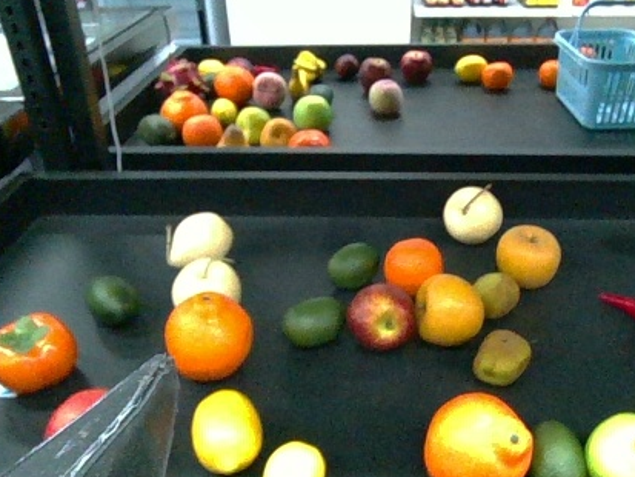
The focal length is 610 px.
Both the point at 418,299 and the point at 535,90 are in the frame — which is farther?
the point at 535,90

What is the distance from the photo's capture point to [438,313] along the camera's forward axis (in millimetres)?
693

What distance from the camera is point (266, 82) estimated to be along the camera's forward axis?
145.6 centimetres

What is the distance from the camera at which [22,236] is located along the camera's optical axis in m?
1.014

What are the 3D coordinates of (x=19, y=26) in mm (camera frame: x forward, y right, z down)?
(947, -441, -314)

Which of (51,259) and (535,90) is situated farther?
(535,90)

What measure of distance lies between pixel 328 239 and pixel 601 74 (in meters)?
0.720

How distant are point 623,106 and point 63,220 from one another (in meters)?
1.123

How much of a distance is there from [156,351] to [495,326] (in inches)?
16.24

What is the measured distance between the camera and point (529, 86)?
1504 millimetres

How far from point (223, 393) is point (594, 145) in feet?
3.066

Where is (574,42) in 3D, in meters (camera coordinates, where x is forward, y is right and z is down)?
(1.418, 0.616, -0.471)

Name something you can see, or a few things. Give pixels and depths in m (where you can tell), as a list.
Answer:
- rounder yellow fruit [229,430]: 0.577 m
- shelf [389,194]

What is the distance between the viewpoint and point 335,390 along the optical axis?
0.670 m

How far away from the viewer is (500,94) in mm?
1472

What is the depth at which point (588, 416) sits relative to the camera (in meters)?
0.608

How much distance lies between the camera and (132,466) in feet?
0.284

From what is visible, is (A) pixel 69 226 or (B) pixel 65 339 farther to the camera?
(A) pixel 69 226
